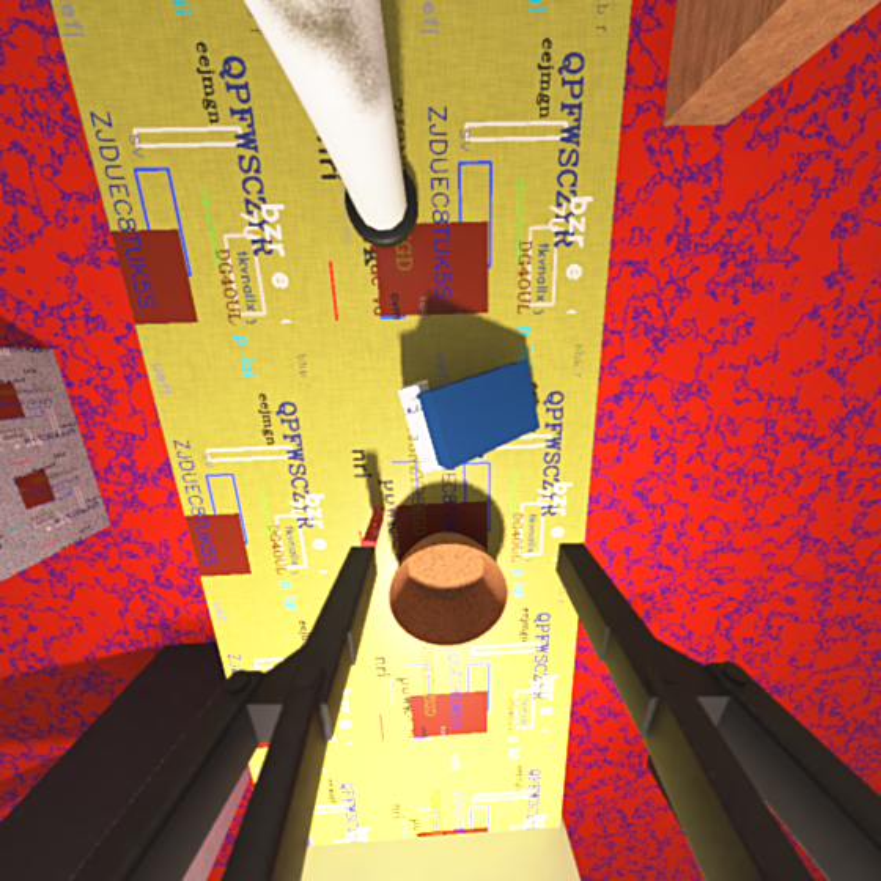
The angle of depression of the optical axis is 76°.
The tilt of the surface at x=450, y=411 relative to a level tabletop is 28°.
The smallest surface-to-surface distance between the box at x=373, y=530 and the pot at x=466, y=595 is 4.4 cm.
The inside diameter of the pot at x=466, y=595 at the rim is 17.5 cm.
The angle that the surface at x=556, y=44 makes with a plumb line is 90°.
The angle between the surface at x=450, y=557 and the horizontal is 0°.
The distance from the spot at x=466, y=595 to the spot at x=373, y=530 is 22.7 cm.
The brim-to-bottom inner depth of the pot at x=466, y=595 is 7.1 cm.
